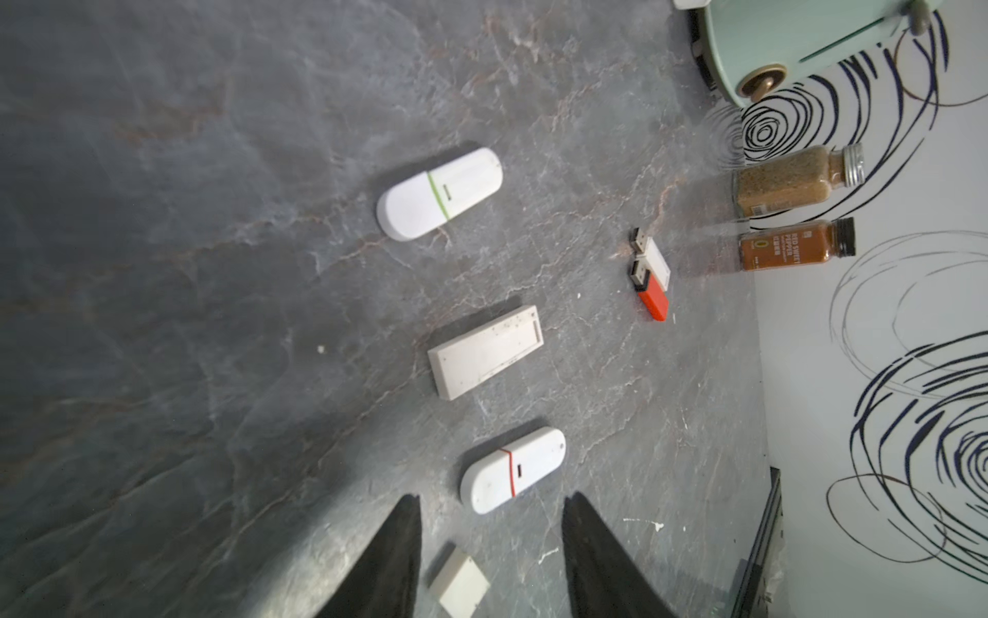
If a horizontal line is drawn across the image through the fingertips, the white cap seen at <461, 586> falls below it.
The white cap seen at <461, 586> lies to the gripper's left.
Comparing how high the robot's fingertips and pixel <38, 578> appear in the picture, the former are higher.
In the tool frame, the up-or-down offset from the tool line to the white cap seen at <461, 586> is 4.8 centimeters down.
